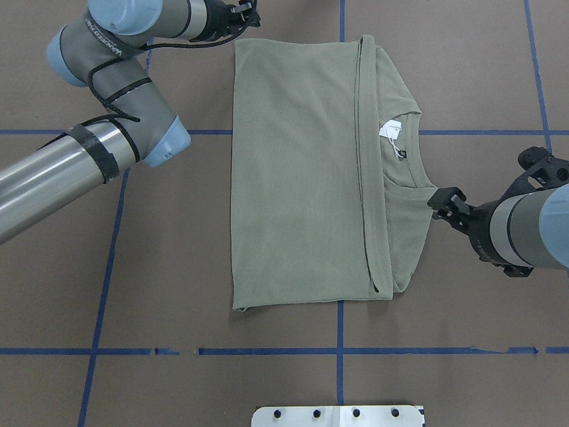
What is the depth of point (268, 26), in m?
0.98
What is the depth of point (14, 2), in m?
1.00
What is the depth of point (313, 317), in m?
0.78
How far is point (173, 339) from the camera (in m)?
0.76
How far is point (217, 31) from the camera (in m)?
0.72
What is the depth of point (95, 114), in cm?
90.7
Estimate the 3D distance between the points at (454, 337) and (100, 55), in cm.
67.3
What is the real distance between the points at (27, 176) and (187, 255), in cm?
31.4
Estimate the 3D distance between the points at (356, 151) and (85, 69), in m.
0.46
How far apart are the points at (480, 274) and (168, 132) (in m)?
0.55
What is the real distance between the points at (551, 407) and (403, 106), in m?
0.58
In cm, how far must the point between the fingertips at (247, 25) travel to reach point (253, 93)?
12.5
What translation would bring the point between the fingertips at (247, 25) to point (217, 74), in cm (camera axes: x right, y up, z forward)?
-7.8, -7.3, 7.6
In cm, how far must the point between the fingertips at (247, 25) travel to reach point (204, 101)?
17.5
